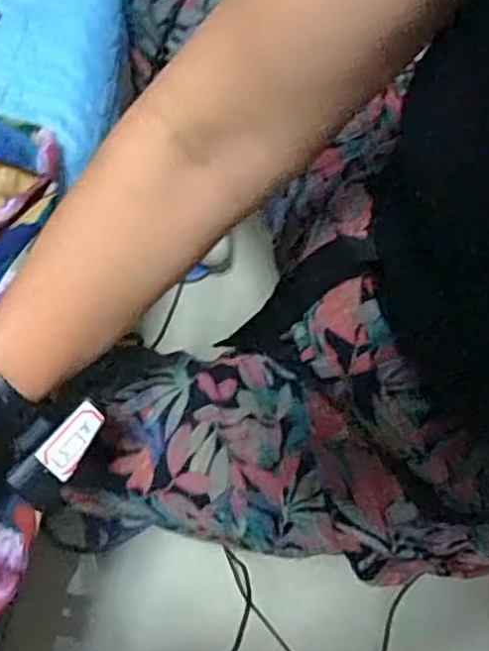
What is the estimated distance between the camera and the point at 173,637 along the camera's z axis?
36.08 inches

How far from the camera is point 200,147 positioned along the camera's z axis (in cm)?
31.3

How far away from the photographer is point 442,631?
40.30 inches

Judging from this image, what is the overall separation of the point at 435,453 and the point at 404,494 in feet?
0.139

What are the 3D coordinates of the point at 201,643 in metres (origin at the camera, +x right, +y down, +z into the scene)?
(-0.066, 0.434, 0.897)

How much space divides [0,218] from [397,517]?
351mm

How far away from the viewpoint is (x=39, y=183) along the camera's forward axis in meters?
0.498

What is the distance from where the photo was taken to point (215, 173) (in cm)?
32.3

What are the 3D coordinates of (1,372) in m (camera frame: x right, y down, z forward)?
(-0.128, 0.025, 0.326)

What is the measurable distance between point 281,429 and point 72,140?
31.0cm

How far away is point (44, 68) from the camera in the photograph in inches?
22.12

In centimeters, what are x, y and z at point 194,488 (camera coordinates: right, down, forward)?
(-3.9, 11.7, 47.1)

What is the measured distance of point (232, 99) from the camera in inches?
11.67

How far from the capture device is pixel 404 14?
0.262 meters

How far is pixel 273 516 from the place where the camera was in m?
0.480
